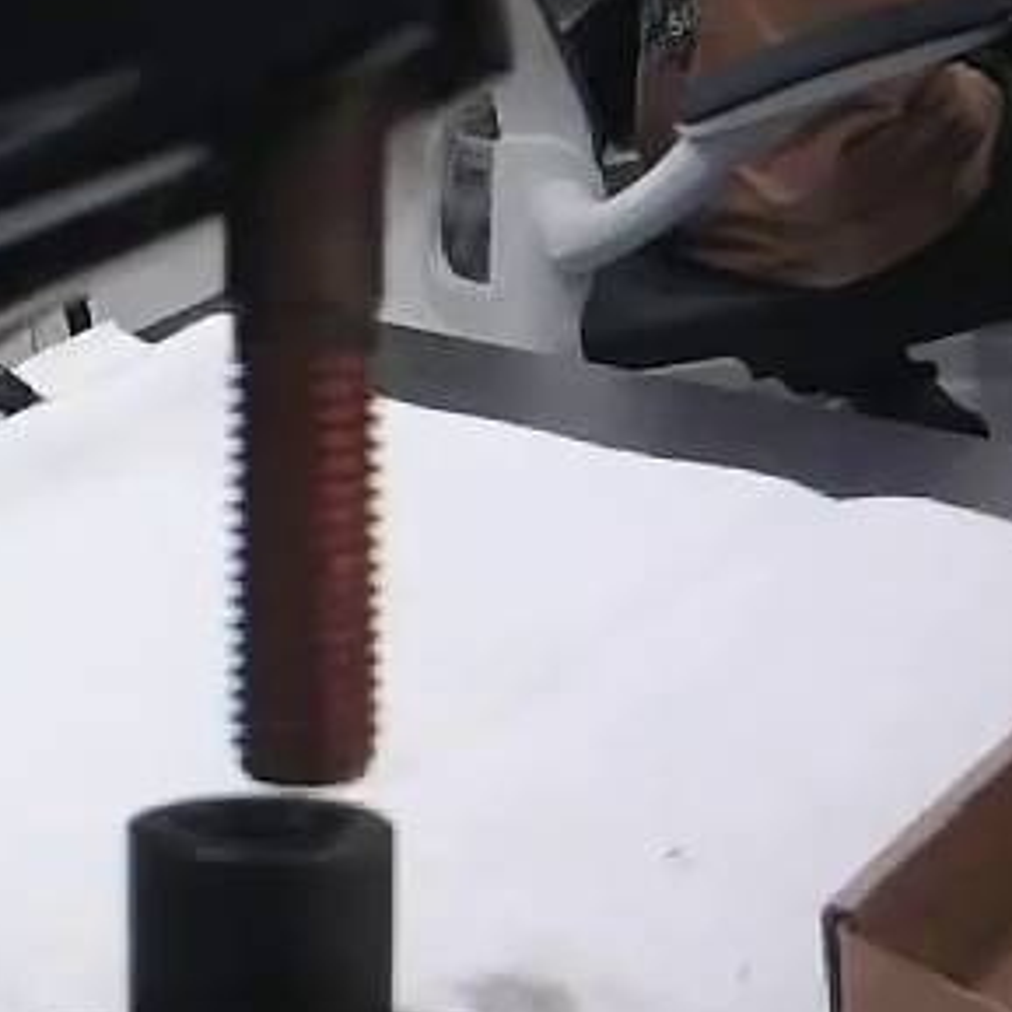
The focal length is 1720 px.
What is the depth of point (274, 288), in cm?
10.1
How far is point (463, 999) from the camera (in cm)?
39.9
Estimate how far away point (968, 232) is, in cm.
149.5
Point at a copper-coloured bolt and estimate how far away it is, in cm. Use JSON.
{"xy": [309, 197], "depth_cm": 9.8}
